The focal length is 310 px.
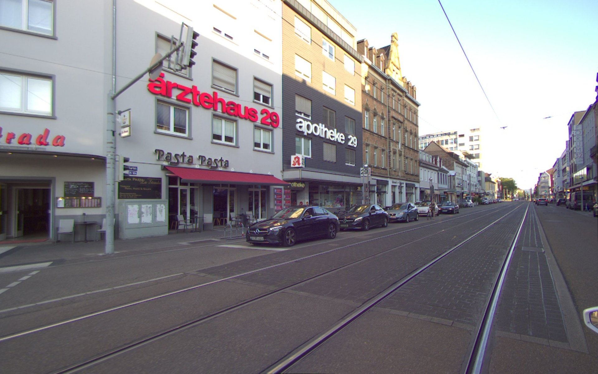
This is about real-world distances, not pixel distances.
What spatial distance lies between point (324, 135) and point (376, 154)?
38.5ft

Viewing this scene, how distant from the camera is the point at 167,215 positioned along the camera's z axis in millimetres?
15388

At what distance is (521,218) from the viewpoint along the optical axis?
20146mm

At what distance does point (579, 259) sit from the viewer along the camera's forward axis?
751cm

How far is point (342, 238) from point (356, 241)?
2.44 feet

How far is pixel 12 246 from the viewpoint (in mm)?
10437

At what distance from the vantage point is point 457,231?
13.1 meters

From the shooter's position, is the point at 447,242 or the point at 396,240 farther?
the point at 396,240

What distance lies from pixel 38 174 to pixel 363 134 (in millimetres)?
28165

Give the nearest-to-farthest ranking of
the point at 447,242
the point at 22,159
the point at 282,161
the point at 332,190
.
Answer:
the point at 447,242 → the point at 22,159 → the point at 282,161 → the point at 332,190

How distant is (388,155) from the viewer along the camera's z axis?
128ft

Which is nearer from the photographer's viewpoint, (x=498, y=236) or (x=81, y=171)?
(x=498, y=236)

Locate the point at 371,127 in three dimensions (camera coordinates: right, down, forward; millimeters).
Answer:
(8101, -6851, 35543)

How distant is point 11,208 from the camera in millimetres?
13088

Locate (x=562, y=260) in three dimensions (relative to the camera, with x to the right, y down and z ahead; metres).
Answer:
(6.27, 1.64, 7.36)

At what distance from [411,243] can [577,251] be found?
14.5ft

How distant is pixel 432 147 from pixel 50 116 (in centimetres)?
7850

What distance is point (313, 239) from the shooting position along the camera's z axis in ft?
38.3

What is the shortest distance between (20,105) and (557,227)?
24.5m

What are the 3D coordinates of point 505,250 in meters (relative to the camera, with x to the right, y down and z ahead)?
(5.70, 1.63, 8.55)

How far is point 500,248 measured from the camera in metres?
8.83

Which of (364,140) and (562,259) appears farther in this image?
(364,140)

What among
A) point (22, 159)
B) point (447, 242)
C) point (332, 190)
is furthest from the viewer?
point (332, 190)
